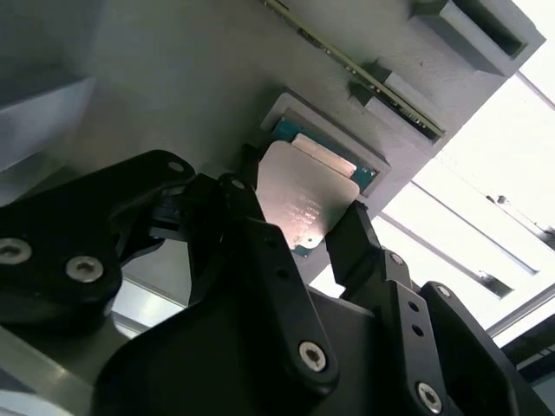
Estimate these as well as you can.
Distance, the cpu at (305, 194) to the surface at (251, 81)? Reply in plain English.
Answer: Straight-line distance, the cpu at (305, 194) to the surface at (251, 81): 5.2 centimetres.
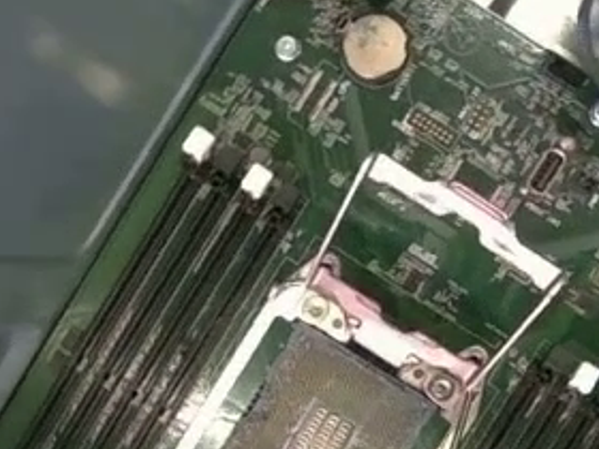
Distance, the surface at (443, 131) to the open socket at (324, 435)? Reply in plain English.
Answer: Straight-line distance, the surface at (443, 131) to the open socket at (324, 435): 10.4 centimetres.
